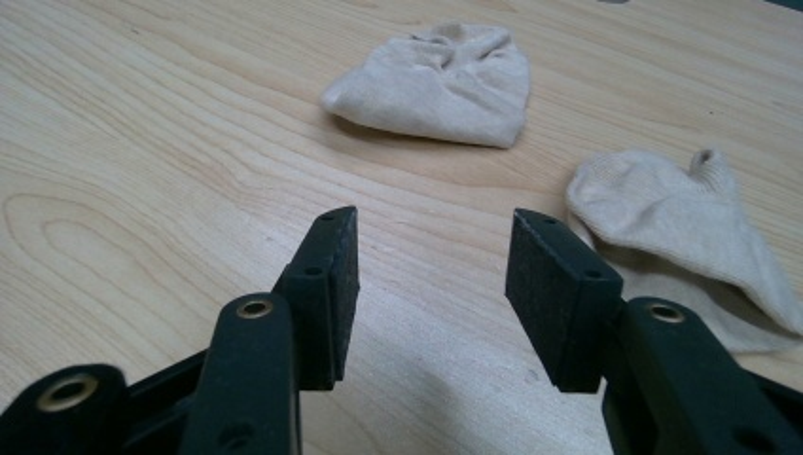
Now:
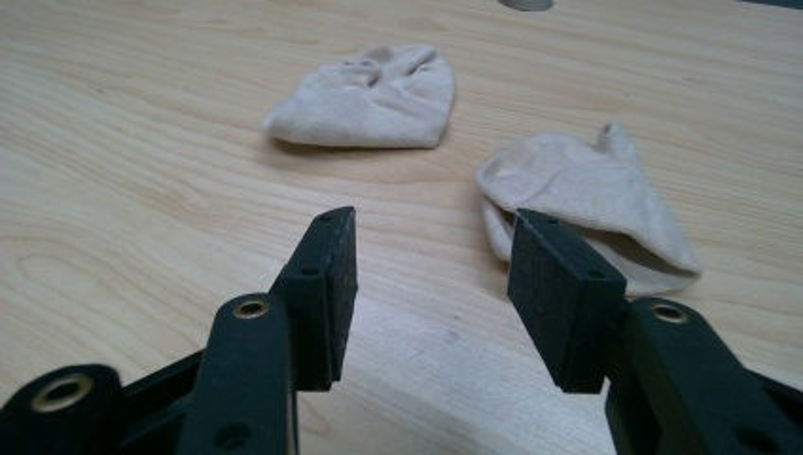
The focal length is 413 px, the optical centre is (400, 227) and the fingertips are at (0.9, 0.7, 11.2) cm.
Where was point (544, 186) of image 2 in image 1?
[641, 215]
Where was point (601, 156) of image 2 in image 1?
[698, 185]
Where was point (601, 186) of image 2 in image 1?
[709, 225]
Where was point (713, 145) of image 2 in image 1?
out of view
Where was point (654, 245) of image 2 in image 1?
[768, 303]
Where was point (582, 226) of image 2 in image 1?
[692, 271]
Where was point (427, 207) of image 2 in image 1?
[500, 218]
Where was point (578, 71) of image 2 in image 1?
[660, 79]
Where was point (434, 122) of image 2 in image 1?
[512, 120]
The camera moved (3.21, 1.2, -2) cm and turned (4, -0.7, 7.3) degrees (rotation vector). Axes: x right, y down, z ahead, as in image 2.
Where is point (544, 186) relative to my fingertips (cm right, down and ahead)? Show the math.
In image 1: (641, 215)
Lens distortion: small
Without the rotation = (641, 215) rotated by (-4, 0.7, -7.3) degrees = (646, 213)
Shift in x = 646 - 544 = 102 px
Pixels from centre = 646 - 400 = 246 px
Depth = (focal length * move right - pixels from centre * move ahead) / shift = (413 * 3.21 - 246 * (-2)) / 102 = (1325.73 - (-492)) / 102 = 1817.73 / 102 = 17.8 cm
Right of the camera = (x - centre x) * depth / focal length = (544 - 400) * 17.8 / 413 = 6.2 cm
Down from the camera = (y - centre y) * depth / focal length = (186 - 227) * 17.8 / 413 = -1.8 cm
Offset = (right, down, depth) - fingertips = (6.2, -1.8, 17.8) - (0.9, 0.7, 11.2) = (5.3, -2.5, 6.6) cm
Between the fingers? no
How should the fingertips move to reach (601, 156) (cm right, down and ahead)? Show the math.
In image 1: (698, 185)
Lens distortion: small
Without the rotation = (698, 185) rotated by (-4, 0.7, -7.3) degrees = (697, 176)
Shift in x = 697 - 601 = 96 px
Pixels from centre = 697 - 400 = 297 px
Depth = (focal length * move right - pixels from centre * move ahead) / shift = (413 * 3.21 - 297 * (-2)) / 96 = (1325.73 - (-594)) / 96 = 1919.73 / 96 = 20.0 cm
Right of the camera = (x - centre x) * depth / focal length = (601 - 400) * 20.0 / 413 = 9.7 cm
Down from the camera = (y - centre y) * depth / focal length = (156 - 227) * 20.0 / 413 = -3.4 cm
Offset = (right, down, depth) - fingertips = (9.7, -3.4, 20.0) - (0.9, 0.7, 11.2) = (8.8, -4.1, 8.8) cm
Between the fingers? no
